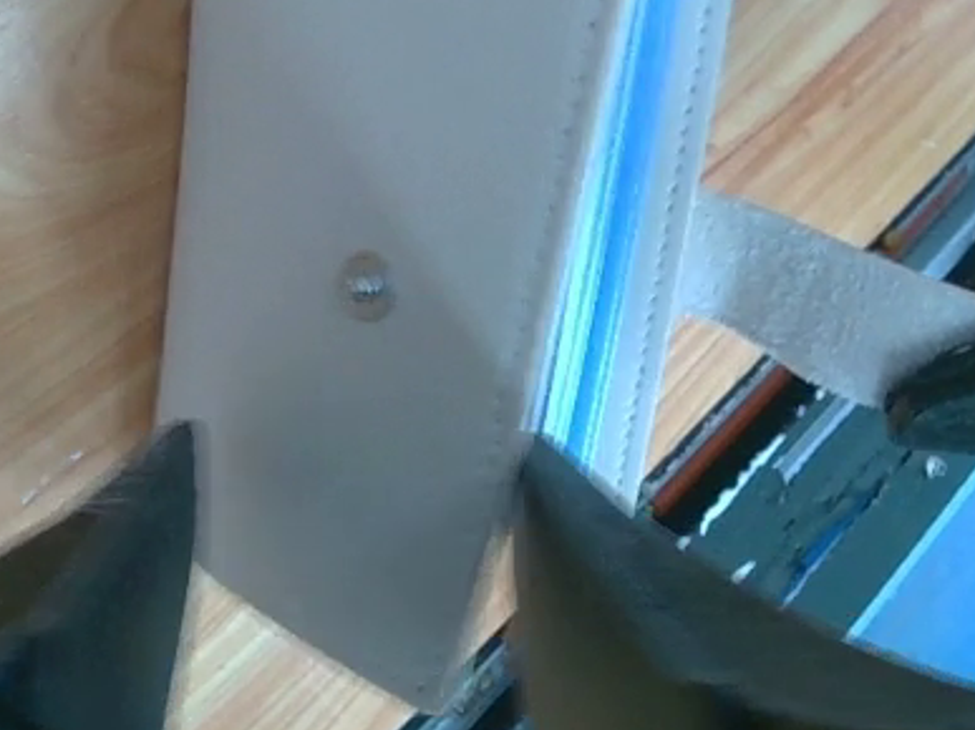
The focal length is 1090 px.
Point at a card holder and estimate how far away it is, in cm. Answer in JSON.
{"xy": [464, 11], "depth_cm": 13.3}
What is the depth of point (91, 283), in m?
0.174
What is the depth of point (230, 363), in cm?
16.6
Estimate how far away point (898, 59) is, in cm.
30.7
